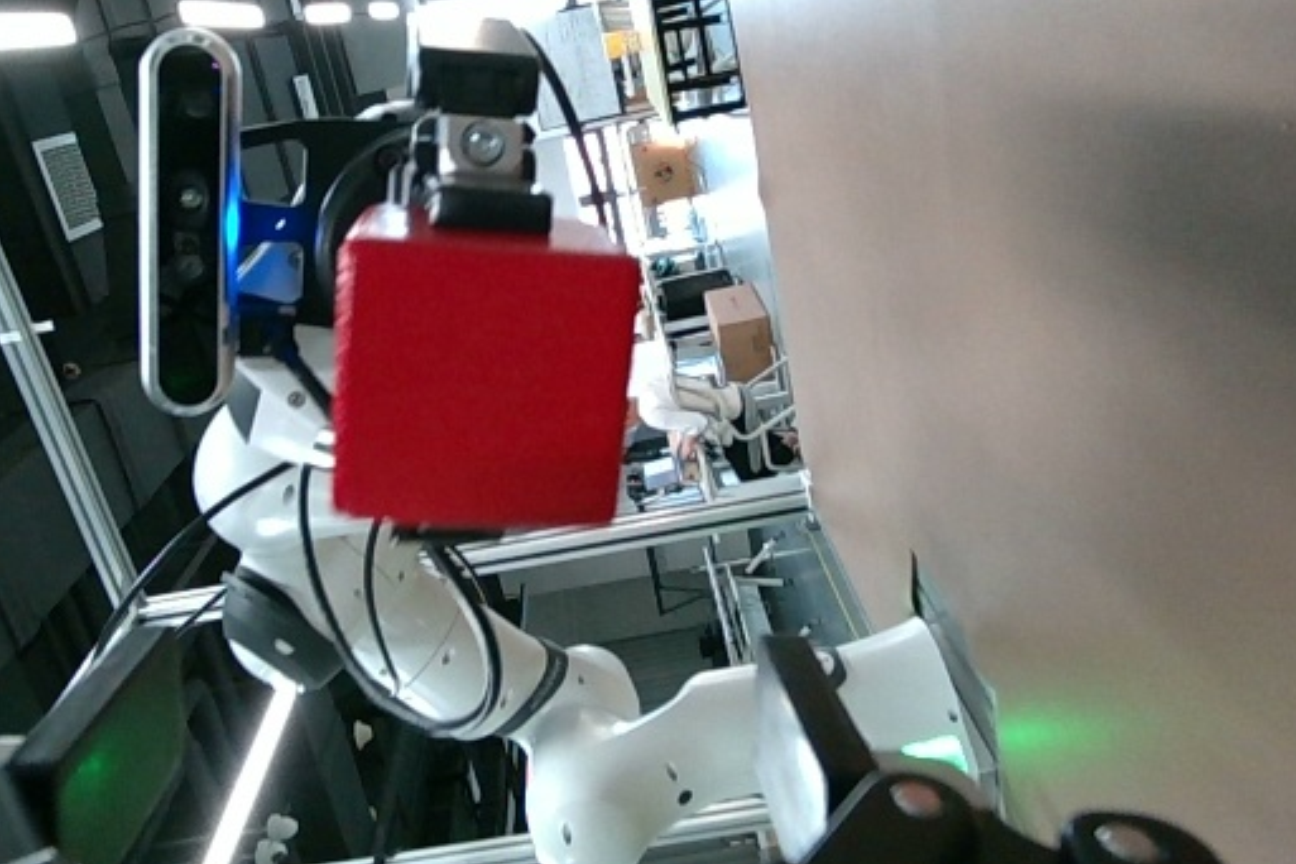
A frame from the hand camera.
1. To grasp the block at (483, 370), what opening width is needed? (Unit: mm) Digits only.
58
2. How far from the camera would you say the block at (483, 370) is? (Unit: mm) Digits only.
195
